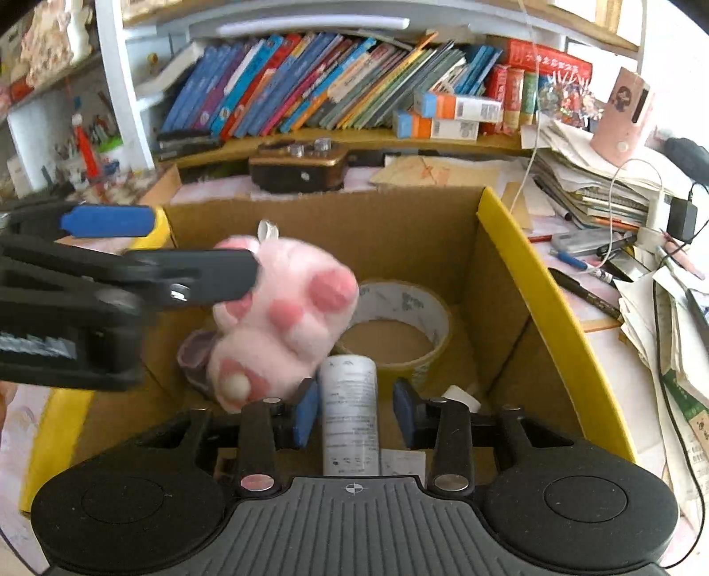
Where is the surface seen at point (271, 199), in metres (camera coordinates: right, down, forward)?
(-0.056, -0.071, 0.206)

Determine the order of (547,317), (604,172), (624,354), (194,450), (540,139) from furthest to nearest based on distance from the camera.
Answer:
(540,139) > (604,172) > (624,354) > (547,317) > (194,450)

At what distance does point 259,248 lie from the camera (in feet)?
0.570

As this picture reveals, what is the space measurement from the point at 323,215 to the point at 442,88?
45.4cm

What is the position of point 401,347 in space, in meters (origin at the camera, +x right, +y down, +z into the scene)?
(0.035, 0.031, 0.250)

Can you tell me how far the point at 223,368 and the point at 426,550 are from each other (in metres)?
0.144

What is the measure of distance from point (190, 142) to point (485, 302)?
1.826 feet

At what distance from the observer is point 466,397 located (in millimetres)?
199

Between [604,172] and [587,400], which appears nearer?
[587,400]

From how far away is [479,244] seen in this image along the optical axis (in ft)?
0.721

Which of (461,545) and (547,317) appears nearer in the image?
(461,545)

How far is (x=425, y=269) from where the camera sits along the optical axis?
0.823 feet

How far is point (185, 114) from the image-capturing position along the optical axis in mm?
479

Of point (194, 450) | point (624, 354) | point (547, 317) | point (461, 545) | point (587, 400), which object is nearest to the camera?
point (461, 545)

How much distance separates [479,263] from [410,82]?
43.6 centimetres

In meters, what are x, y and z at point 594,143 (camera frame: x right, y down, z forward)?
(0.387, -0.265, 0.384)

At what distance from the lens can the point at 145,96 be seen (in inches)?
15.73

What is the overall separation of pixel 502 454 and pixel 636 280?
1.273 ft

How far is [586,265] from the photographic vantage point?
0.317 metres

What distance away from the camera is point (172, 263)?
0.084m

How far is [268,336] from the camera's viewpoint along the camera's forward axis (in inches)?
6.29

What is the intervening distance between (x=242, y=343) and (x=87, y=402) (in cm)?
9.1

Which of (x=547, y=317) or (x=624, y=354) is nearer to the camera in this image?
(x=547, y=317)
